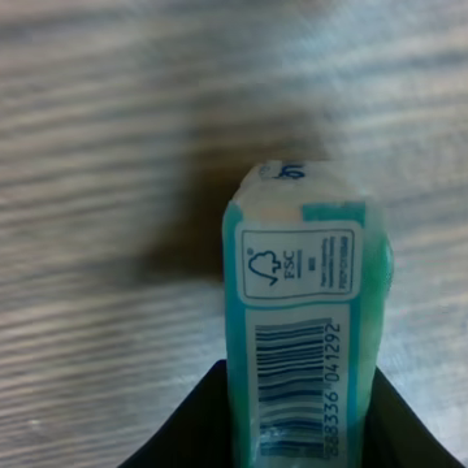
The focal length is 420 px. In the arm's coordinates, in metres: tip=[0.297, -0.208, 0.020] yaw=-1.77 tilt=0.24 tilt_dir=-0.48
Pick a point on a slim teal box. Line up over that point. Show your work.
Slim teal box: at (308, 324)
Where the gripper would land: (279, 384)
Offset right in the picture ≈ 0.003 m
Offset up in the picture ≈ 0.025 m
Picture right, in the arm's axes = (cos(yaw), sin(yaw)) = (cos(-1.77), sin(-1.77)) = (-0.198, -0.980)
Picture up, in the arm's axes = (-sin(yaw), cos(yaw)) = (0.980, -0.198)
Move = offset right × picture right + offset up × picture up = 0.003 × (-0.198, -0.980) + 0.025 × (0.980, -0.198) = (0.024, -0.008) m
Target = tip + move = (0.297, -0.208) + (0.024, -0.008) = (0.321, -0.216) m
Distance to move = √(0.024² + (-0.008)²) = 0.025 m
Lined up to begin with (within 0.02 m)? 0.025 ≥ 0.02, so no
